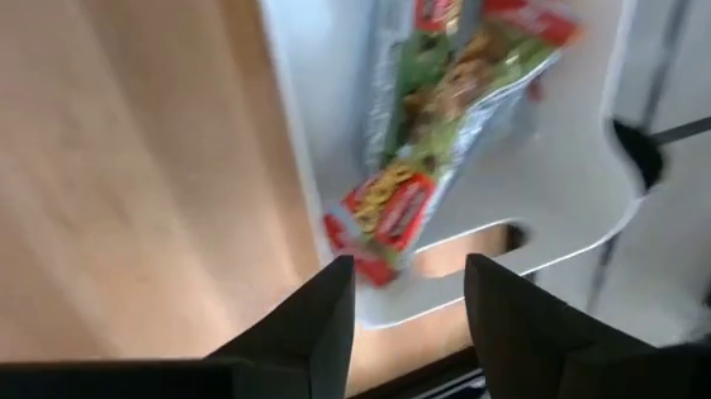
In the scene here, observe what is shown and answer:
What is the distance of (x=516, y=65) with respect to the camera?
0.532 feet

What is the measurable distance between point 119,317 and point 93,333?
0.053 ft

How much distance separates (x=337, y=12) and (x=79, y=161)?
120mm

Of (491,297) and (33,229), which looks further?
(33,229)

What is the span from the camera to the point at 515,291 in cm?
7.9

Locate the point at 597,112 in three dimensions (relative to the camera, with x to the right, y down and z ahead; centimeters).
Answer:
(10.9, -3.9, 18.1)

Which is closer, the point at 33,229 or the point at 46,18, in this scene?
the point at 46,18

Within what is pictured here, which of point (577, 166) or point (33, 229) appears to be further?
point (577, 166)

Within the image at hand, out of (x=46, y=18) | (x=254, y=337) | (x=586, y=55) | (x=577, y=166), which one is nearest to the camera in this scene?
(x=254, y=337)

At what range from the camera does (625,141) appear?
0.242m

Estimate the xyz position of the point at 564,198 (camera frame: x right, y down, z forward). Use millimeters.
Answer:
(101, -1, 195)

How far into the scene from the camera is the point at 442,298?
179 mm

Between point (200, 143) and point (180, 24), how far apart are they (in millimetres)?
48

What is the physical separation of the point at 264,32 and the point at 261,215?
8.8 centimetres

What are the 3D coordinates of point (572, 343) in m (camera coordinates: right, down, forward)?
(0.032, 0.021, 0.060)

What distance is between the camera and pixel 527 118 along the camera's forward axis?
203mm

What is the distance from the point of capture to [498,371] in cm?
8.0

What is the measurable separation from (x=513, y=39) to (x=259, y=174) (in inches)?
4.95

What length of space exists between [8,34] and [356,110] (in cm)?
12.9

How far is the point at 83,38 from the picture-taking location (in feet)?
0.475

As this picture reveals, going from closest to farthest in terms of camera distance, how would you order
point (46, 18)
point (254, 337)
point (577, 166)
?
point (254, 337), point (46, 18), point (577, 166)

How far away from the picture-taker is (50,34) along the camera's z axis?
0.463ft

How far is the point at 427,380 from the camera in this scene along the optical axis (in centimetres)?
35.7
